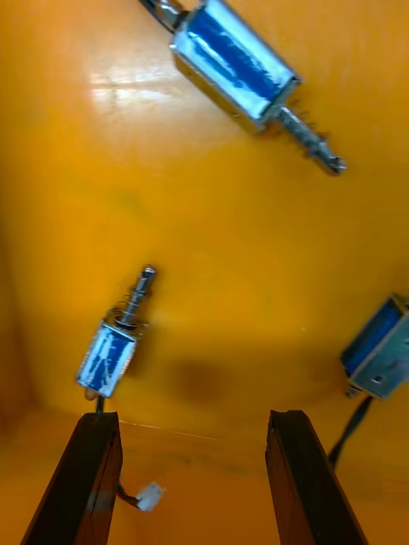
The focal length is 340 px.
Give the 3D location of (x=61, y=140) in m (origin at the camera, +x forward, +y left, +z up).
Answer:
(0.109, 0.044, 0.041)

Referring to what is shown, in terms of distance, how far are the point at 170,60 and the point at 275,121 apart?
0.035 metres

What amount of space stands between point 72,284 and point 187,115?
75 mm

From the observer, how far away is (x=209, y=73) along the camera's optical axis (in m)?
0.080

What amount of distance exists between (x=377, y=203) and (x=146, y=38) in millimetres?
82

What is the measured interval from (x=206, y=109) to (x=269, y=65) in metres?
0.024

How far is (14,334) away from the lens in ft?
0.455

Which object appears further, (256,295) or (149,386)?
(149,386)

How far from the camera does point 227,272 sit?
0.114 meters

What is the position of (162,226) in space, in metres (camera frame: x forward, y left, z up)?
(0.113, 0.011, 0.013)

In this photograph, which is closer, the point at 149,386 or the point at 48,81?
the point at 48,81

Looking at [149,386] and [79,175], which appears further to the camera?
[149,386]

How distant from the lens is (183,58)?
0.259 feet

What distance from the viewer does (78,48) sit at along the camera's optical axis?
99 mm

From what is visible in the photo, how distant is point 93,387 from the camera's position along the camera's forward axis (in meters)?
0.125

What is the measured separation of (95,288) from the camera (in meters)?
0.127

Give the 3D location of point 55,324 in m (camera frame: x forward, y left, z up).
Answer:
(0.137, 0.058, -0.025)

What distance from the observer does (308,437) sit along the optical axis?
0.293 ft

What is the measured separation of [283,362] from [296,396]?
1.6 centimetres

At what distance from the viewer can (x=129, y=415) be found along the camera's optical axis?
14.7cm
